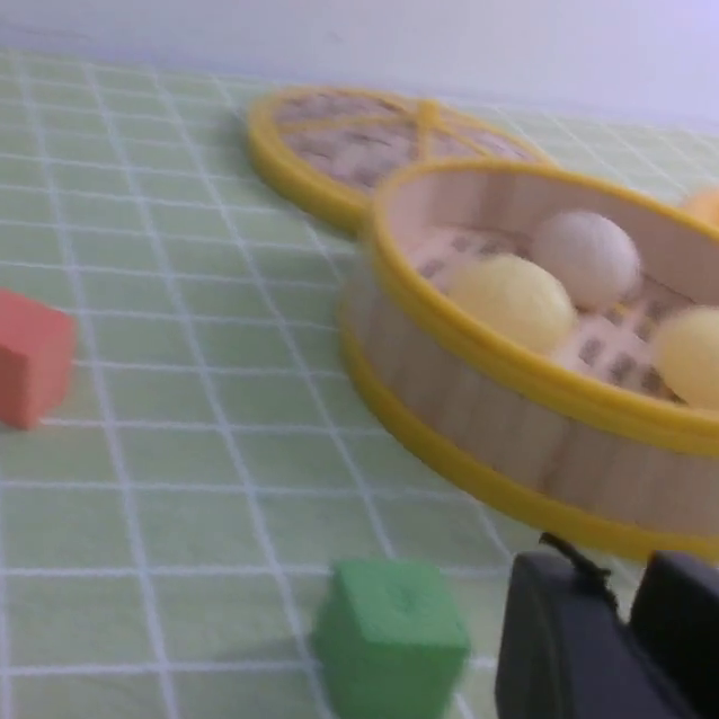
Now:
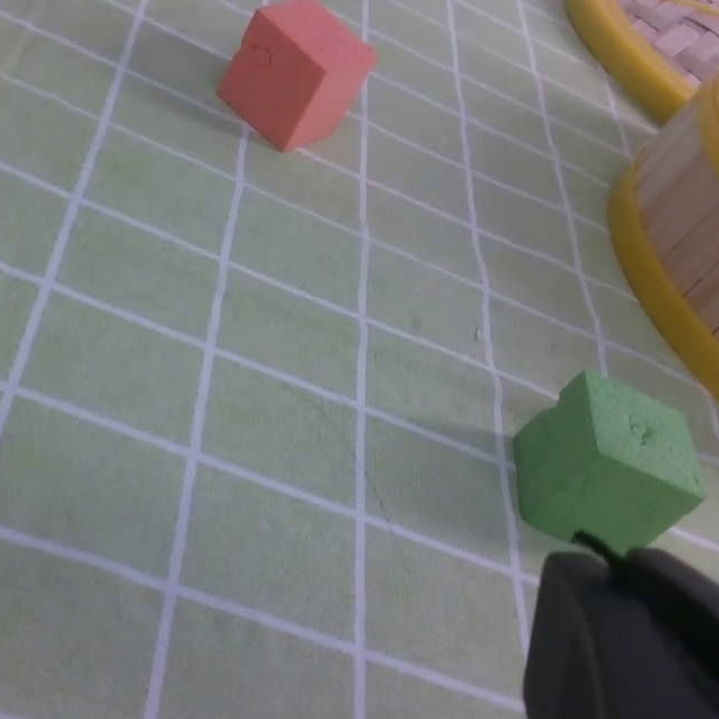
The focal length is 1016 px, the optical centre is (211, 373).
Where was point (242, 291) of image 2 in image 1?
[23, 596]
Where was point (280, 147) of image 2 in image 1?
[22, 426]
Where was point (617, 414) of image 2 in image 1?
[377, 587]
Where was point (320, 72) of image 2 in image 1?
[24, 359]
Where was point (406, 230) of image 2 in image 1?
[161, 458]
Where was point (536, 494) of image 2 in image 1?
[339, 682]
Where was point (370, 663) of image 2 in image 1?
out of view
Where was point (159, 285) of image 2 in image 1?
out of view
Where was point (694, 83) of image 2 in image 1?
[379, 200]
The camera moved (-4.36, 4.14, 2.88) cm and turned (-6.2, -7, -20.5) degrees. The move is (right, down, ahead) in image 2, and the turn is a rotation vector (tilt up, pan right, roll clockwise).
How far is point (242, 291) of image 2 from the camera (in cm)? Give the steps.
Same point in image 1: (23, 596)
Lens distortion: small
Without the rotation = (23, 596) rotated by (6.2, 7, 20.5) degrees = (104, 427)
Parallax in x = 104 - 242 = -138 px
Pixels from centre = 104 - 211 = -107 px
Depth = (focal length * move right - pixels from centre * move ahead) / parallax = (1016 * (-4.36) - (-107) * 2.88) / (-138) = (-4429.76 - (-308.16)) / (-138) = -4121.6 / (-138) = 29.9 cm
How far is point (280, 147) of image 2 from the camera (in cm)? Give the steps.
Same point in image 1: (22, 426)
Lens distortion: small
Without the rotation = (22, 426) rotated by (6.2, 7, 20.5) degrees = (158, 271)
Parallax in y = 271 - 147 = 124 px
Pixels from centre = 271 - 373 = -102 px
Depth = (focal length * move down - pixels from centre * move ahead) / parallax = (1016 * 4.14 - (-102) * 2.88) / 124 = (4206.24 - (-293.76)) / 124 = 4500 / 124 = 36.3 cm
